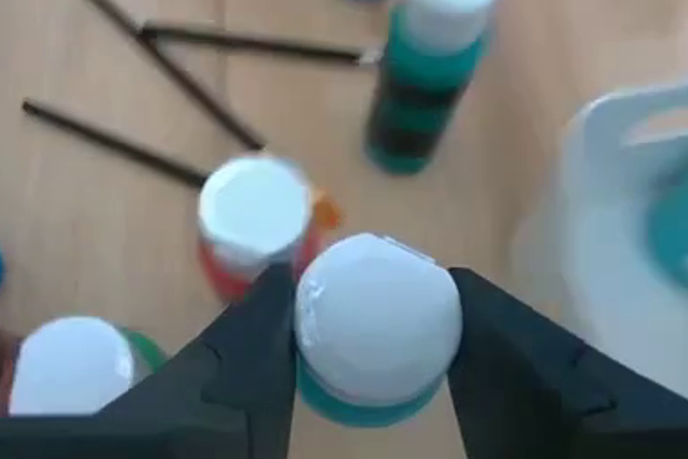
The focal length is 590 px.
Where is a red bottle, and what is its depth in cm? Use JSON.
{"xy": [255, 201], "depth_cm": 14.2}
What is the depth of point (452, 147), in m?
0.26
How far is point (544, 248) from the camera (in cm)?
20.3
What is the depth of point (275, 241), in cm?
13.7
